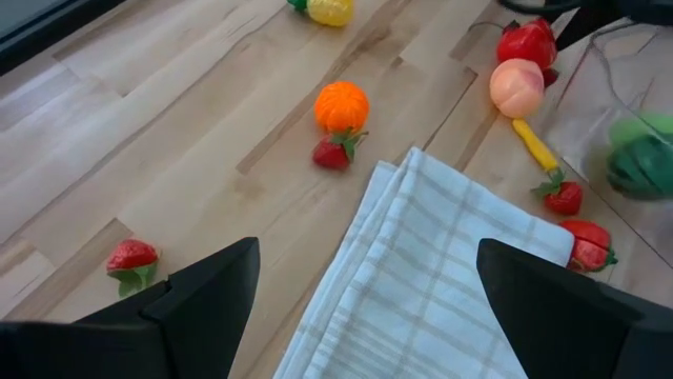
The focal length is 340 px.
the cloth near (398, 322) alignment move from the gripper axis:
right 3.4 cm and down 12.4 cm
shift to point the jaws at the orange toy near (342, 104):
left 0.8 cm and up 2.5 cm
